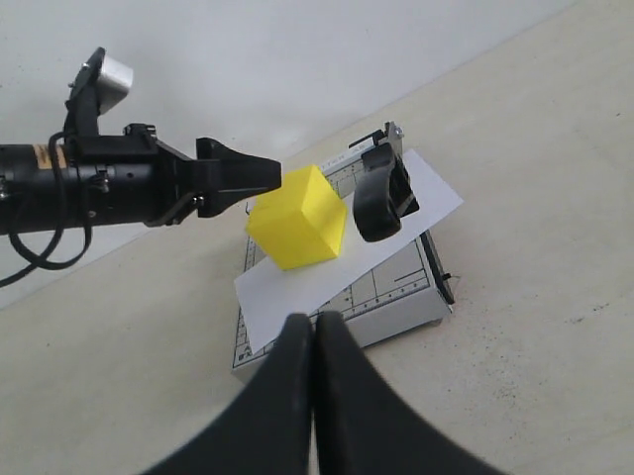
viewer distance to point <216, 327>	20.1 in
distance between point <59, 315> and point <285, 118>	17.9 in
farther target (point <285, 118>, point <71, 172>)	Point <285, 118>
closest to lens, point <587, 220> or point <133, 51>	Point <587, 220>
depth reading for point <627, 300>	11.9 in
point <59, 315> depth estimate	29.3 in
spatial distance point <71, 172> to point <216, 327>	10.0 in
